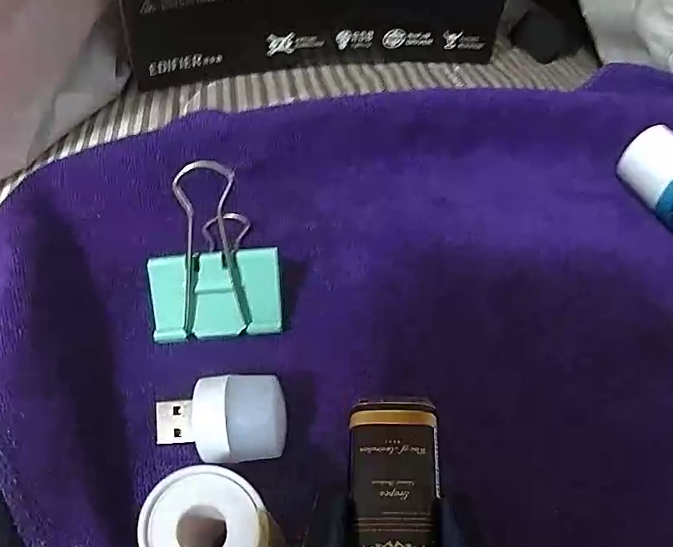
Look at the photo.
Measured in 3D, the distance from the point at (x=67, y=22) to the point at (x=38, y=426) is 0.192 m.
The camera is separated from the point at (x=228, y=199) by 0.189 m.
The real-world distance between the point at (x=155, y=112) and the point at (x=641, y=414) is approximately 0.261 m.
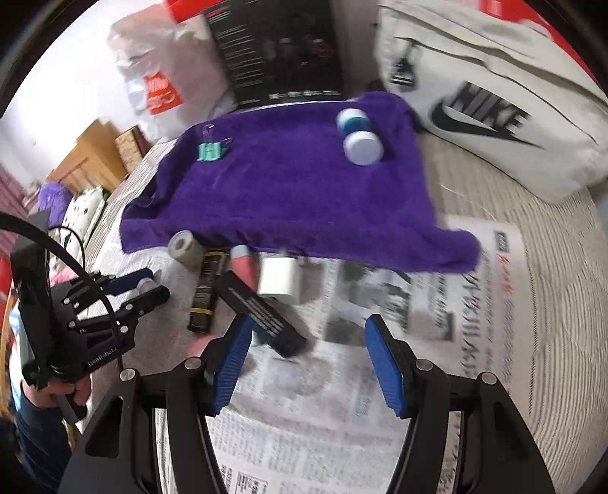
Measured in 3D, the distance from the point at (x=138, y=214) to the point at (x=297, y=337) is 0.253 m.
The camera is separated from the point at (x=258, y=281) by 0.192 m.
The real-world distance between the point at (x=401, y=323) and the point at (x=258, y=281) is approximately 0.118 m.
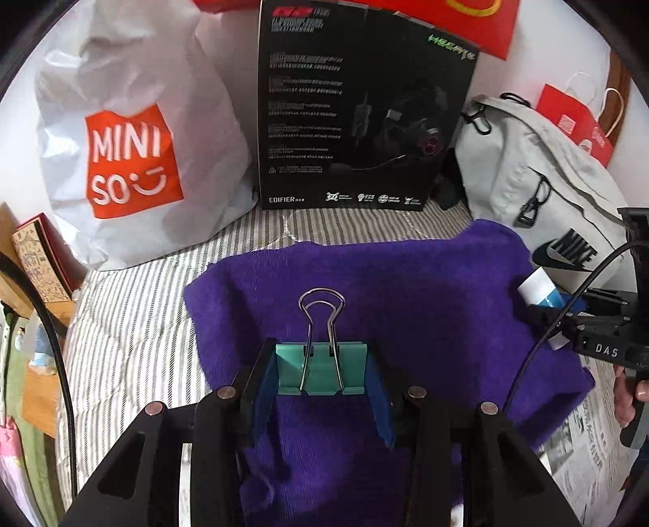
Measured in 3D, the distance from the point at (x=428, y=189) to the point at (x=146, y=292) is 0.340 m.
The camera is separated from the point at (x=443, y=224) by 0.299 m.
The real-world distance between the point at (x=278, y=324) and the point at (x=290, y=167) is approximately 0.157 m.
